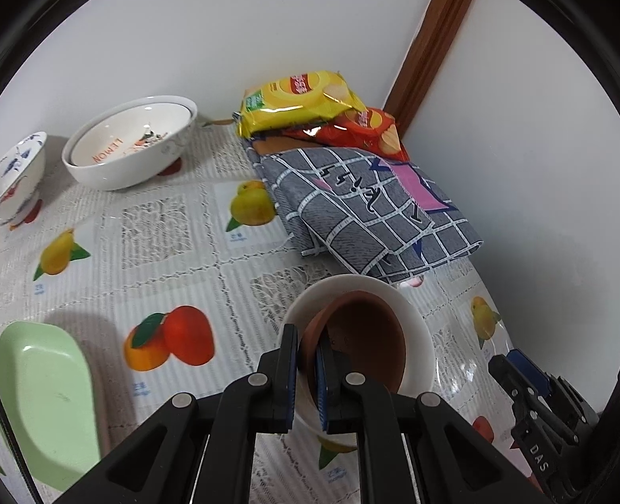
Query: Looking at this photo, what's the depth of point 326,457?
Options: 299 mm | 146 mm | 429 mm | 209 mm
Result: 146 mm
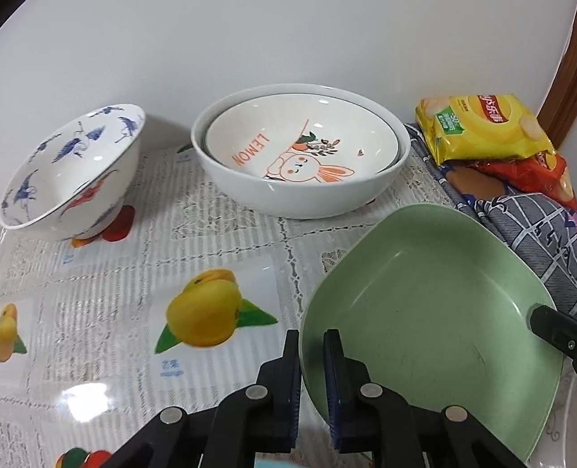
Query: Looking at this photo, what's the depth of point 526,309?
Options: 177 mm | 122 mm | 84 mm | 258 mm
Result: 122 mm
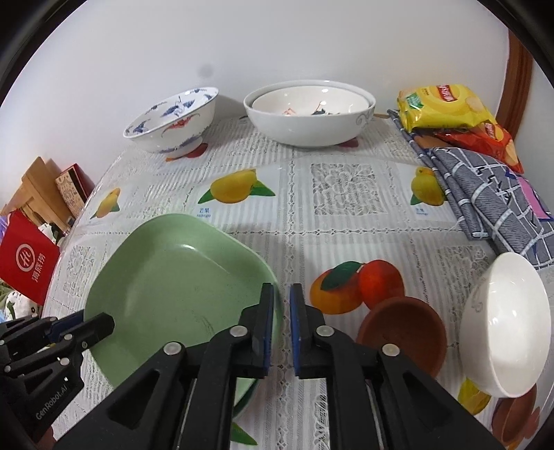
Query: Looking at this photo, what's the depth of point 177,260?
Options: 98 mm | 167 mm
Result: 167 mm
